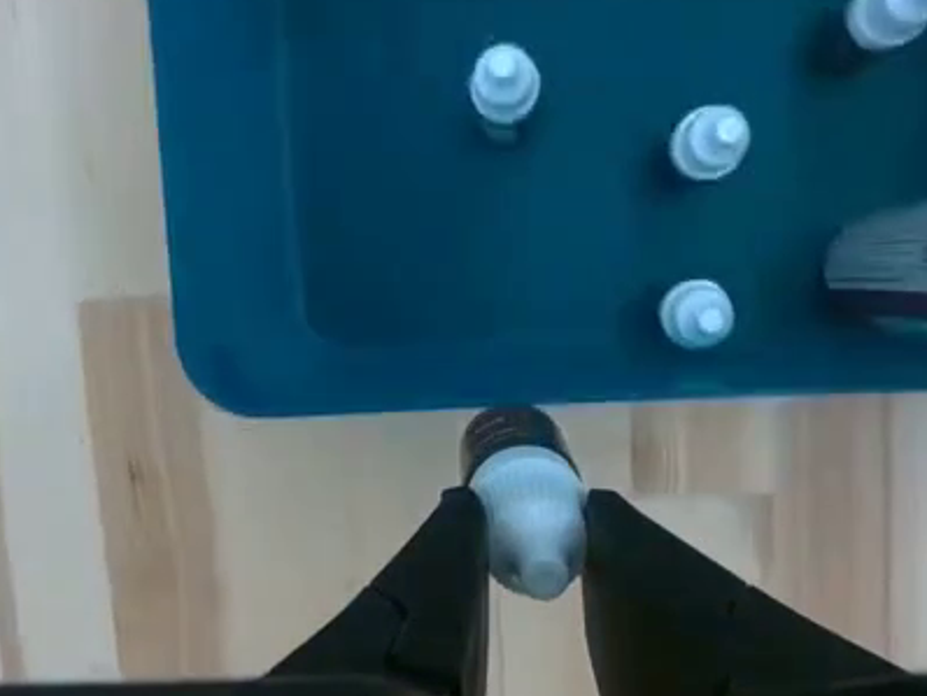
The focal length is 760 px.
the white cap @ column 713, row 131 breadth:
2.0 cm
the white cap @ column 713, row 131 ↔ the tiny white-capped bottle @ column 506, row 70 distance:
5.3 cm
